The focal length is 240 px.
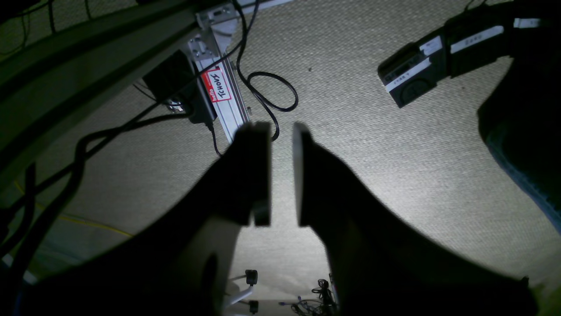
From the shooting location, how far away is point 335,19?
602 millimetres
